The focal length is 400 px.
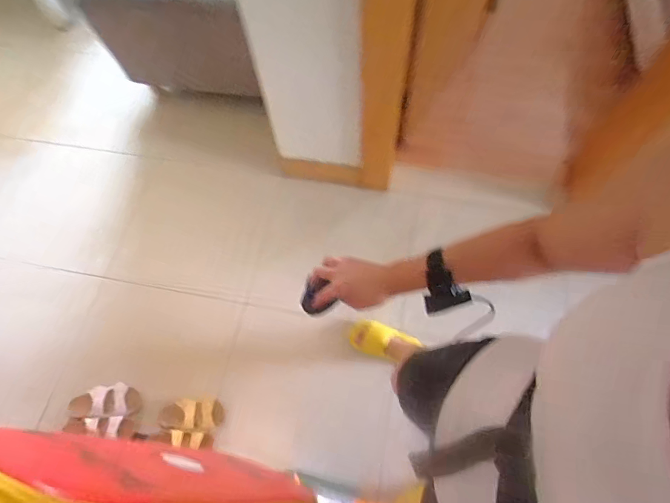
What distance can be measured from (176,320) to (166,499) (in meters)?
1.286

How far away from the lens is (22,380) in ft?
4.613

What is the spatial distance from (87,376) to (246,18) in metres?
1.315

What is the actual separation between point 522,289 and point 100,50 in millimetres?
2327

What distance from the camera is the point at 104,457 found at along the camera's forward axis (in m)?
0.333

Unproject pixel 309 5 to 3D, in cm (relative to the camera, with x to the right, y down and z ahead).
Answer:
(-7.4, -71.9, 116.4)

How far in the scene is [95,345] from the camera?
1449 millimetres

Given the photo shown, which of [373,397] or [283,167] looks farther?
[283,167]

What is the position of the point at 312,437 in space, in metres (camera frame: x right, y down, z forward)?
(-0.070, 0.573, 1.227)

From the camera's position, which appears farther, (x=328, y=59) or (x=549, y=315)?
(x=328, y=59)

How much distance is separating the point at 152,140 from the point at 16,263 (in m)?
0.734

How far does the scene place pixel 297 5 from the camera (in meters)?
1.155

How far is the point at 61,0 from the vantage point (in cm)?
193.7

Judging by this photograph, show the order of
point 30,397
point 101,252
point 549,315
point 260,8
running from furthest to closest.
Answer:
point 101,252 → point 30,397 → point 260,8 → point 549,315

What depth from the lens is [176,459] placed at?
41.6cm

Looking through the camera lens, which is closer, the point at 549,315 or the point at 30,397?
the point at 549,315

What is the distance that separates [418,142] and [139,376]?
1.463m

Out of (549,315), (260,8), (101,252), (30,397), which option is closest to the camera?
(549,315)

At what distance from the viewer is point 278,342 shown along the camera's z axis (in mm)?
1422

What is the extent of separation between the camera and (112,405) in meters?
1.341

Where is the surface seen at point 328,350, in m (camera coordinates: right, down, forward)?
(-0.023, 0.353, 1.415)

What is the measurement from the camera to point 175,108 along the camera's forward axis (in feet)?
5.658

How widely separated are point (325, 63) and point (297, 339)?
98.7 cm
